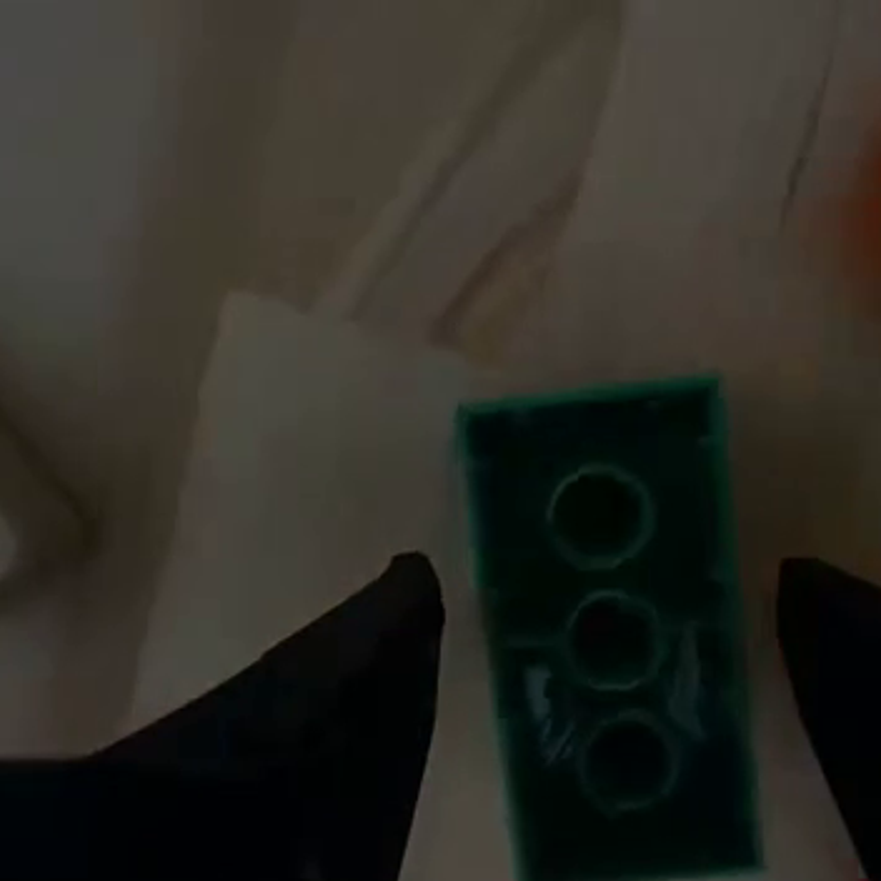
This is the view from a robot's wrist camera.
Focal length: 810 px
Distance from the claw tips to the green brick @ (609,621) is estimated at 0.3 inches.
